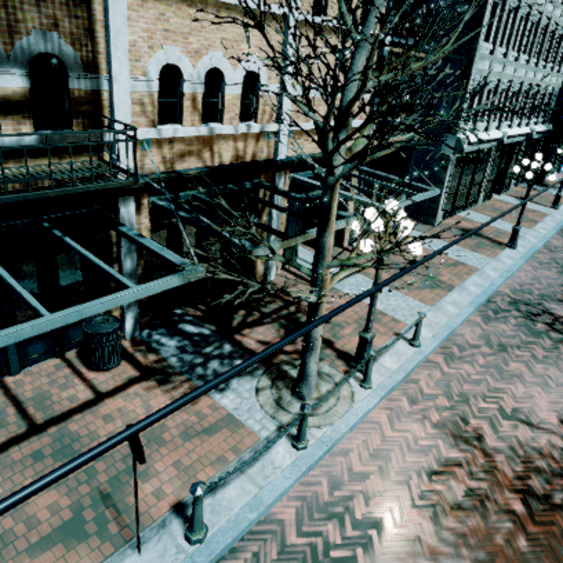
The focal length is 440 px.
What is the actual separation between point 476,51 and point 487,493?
14.0 metres

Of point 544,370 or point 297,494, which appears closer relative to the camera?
point 297,494

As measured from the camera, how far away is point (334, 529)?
21.3ft

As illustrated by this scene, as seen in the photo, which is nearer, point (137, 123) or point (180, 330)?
point (137, 123)

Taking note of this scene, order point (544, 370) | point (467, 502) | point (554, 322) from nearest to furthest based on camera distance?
point (467, 502)
point (544, 370)
point (554, 322)

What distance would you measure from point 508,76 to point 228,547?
64.2ft

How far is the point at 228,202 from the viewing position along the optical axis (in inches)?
418

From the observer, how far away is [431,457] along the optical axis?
7.61 metres

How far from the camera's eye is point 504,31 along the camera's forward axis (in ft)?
51.5

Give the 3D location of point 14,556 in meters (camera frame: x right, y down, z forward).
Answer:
(-3.09, 3.21, 6.04)

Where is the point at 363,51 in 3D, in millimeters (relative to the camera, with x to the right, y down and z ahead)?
(1124, -3127, 5619)

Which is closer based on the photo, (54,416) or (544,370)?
(54,416)

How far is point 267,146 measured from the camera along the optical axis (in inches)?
413

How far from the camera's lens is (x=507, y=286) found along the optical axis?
13.5 meters

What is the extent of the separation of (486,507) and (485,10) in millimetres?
14952

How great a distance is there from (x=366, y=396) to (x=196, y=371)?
10.8 feet

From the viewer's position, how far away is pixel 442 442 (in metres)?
7.90

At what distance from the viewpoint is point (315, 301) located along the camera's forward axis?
730cm

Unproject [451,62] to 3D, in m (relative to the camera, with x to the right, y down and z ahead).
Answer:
(6.33, -8.12, 14.99)

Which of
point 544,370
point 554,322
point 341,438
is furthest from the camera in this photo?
point 554,322

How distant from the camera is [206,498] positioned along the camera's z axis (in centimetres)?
669

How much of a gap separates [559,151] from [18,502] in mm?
25551

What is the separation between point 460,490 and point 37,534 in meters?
5.88
